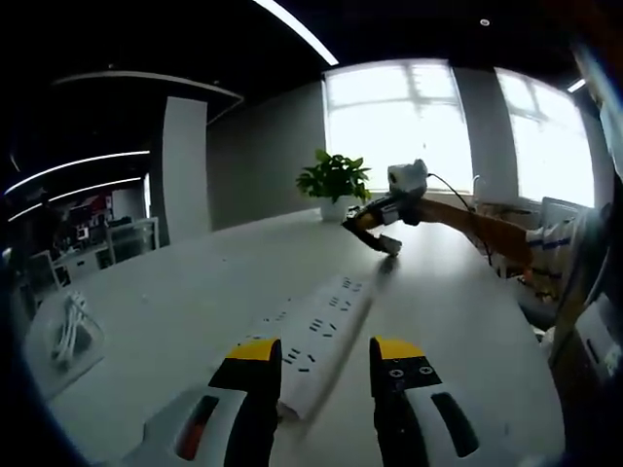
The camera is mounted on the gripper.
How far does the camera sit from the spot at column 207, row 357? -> Maybe 17cm.
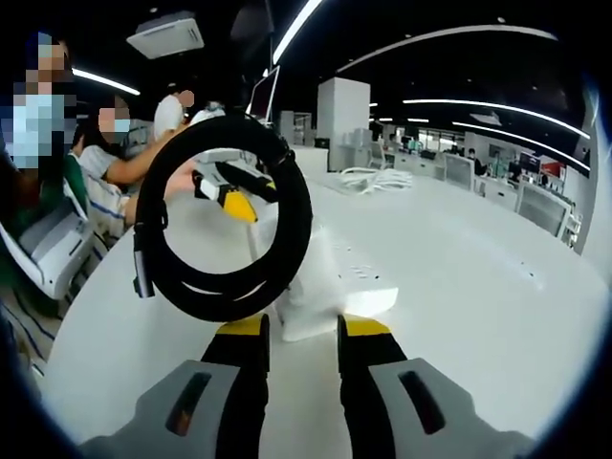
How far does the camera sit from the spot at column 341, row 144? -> Maybe 430cm.
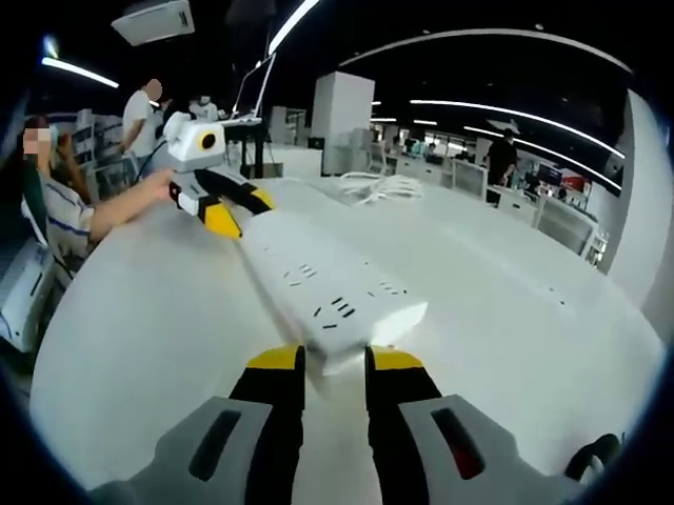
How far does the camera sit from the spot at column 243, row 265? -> Maybe 22cm.
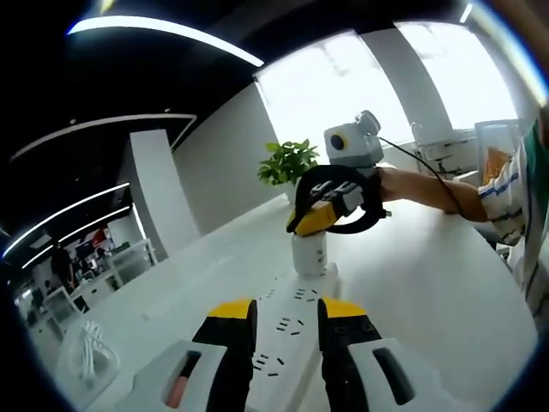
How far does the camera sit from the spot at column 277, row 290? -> Maybe 20cm.
